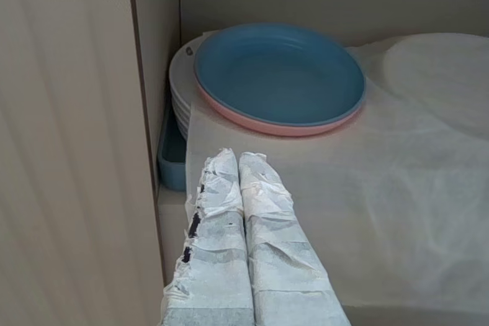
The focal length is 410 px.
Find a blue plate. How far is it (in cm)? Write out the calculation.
Position in the image: (275, 71)
Opposite edges: (195, 62), (365, 86)
Size in the image = sqrt((365 - 195)^2 + (86 - 62)^2) = 172 px
True size: about 18.8 cm
Distance from the camera = focal length * true size / size in the image = 410 * 18.8 / 172 = 44.8 cm
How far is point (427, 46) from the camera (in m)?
0.538
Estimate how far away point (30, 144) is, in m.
0.344
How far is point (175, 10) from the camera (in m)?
0.554
